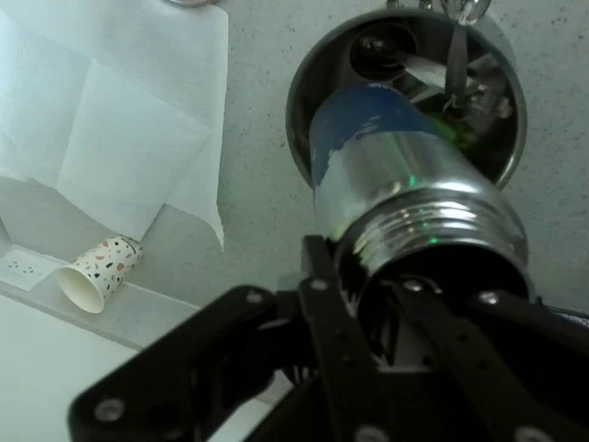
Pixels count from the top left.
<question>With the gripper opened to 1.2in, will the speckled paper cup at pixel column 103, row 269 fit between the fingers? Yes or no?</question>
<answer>no</answer>
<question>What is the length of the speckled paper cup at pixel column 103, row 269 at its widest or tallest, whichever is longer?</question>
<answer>4.9in</answer>
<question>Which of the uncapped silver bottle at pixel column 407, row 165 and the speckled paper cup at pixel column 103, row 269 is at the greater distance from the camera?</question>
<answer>the speckled paper cup</answer>
